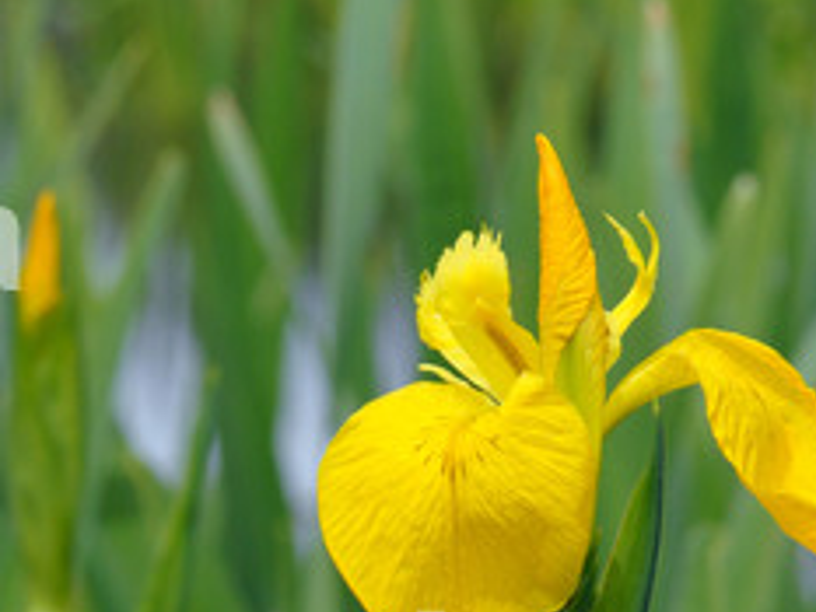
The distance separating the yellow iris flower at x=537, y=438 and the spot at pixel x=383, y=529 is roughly 1.0in.
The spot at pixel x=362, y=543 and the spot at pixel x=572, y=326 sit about 1.9in from each other.
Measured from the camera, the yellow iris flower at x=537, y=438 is 15.2in away.
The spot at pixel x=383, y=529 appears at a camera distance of 14.9in.
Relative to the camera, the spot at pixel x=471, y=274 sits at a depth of 16.5in.
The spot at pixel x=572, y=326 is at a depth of 15.8in.
